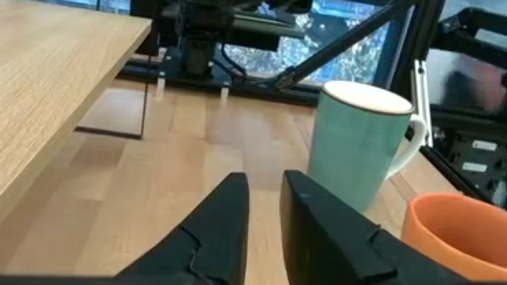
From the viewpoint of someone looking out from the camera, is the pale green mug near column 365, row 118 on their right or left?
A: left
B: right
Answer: B
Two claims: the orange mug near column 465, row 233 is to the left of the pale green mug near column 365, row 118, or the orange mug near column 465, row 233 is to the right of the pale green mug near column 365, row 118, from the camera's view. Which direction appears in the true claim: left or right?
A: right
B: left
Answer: A
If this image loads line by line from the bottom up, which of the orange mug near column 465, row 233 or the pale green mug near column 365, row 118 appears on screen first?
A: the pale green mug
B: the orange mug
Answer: B
